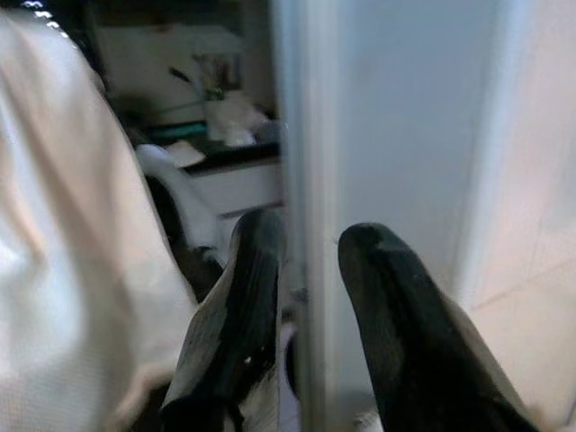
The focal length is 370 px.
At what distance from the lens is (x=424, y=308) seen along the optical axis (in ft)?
0.211

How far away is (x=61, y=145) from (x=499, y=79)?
0.229 m

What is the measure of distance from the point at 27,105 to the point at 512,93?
0.241m

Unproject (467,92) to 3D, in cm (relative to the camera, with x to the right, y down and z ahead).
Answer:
(10.2, -6.8, 20.6)

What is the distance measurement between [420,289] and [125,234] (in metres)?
0.183

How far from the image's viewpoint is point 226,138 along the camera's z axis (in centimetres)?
100.3

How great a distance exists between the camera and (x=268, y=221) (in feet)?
0.299

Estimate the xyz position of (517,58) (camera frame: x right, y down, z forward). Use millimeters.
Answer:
(114, -76, 179)

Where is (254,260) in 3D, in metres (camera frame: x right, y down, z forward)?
(-0.007, 0.010, 0.073)

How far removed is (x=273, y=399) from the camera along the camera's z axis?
67 millimetres

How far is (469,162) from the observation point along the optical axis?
21.6cm

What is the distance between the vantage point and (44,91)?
0.601ft

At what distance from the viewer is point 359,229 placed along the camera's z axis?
0.095 meters

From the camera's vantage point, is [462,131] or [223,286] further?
[462,131]

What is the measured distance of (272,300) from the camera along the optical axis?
0.219 ft

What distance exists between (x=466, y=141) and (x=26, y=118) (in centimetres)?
23.3

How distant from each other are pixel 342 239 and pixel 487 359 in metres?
0.051

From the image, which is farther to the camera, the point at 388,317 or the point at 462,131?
the point at 462,131

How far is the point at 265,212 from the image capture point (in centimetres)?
9.6

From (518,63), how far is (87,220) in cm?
23.0
